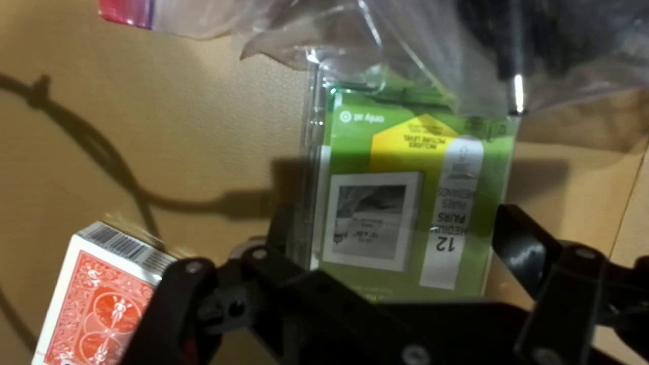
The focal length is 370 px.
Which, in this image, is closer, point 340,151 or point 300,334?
point 300,334

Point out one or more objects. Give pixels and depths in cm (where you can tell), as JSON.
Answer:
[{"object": "thin cable", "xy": [117, 167]}, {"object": "red card box", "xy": [102, 309], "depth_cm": 18.8}, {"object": "transparent bag", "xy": [431, 46]}, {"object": "green packet", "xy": [350, 147], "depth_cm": 15.3}]

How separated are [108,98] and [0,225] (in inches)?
4.33

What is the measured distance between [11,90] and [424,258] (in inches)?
8.73

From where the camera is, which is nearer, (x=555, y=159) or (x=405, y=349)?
(x=405, y=349)

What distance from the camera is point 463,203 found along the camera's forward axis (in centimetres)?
15.6

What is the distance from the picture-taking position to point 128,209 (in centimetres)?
20.0

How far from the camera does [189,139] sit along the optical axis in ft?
0.61

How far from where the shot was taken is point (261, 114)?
178 mm

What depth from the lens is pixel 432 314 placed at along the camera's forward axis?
0.09 meters

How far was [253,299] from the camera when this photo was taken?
11.4cm

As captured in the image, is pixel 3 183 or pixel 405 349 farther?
pixel 3 183

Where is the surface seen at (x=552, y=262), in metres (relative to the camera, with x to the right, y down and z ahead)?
(0.075, 0.026, 0.123)

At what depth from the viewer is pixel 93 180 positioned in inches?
7.84

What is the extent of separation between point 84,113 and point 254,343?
153 mm

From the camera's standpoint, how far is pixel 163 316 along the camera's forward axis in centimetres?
8.8

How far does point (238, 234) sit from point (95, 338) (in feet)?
0.30

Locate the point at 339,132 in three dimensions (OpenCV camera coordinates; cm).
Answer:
(0.5, -2.1, 15.3)
